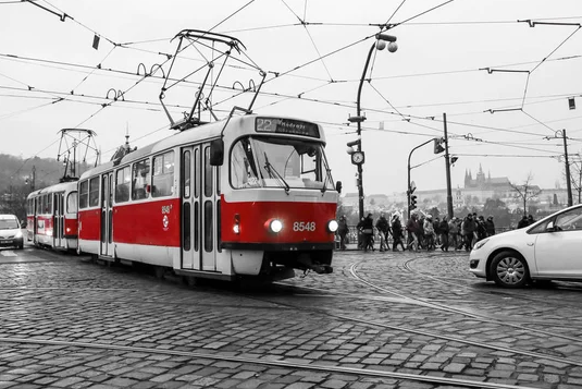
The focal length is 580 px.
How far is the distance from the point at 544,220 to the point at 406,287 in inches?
103

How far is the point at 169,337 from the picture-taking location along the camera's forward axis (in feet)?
20.0

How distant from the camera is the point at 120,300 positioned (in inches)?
358

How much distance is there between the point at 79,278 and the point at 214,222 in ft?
16.3

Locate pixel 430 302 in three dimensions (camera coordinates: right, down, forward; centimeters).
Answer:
(200, 155, 833)

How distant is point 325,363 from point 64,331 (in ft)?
10.7

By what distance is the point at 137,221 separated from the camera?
12.7 meters

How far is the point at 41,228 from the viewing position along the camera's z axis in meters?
27.3

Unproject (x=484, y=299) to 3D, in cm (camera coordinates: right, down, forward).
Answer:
(291, 157, 874)

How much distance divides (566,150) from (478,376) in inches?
1233

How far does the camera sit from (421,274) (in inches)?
505

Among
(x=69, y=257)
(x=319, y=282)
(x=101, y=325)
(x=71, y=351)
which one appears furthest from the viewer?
(x=69, y=257)

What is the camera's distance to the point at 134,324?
271 inches

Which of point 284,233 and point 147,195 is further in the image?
point 147,195

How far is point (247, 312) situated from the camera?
767 centimetres

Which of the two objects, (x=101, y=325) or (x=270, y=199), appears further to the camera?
(x=270, y=199)

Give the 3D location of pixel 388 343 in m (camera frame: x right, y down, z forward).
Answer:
(0.95, 1.44, 5.61)

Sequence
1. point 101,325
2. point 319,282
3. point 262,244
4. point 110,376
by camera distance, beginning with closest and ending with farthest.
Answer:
point 110,376, point 101,325, point 262,244, point 319,282

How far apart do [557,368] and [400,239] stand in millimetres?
20077

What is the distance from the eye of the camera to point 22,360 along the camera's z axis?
205 inches

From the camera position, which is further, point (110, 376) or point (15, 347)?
point (15, 347)

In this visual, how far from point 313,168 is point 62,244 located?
16341 mm

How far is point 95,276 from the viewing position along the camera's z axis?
13.5 m
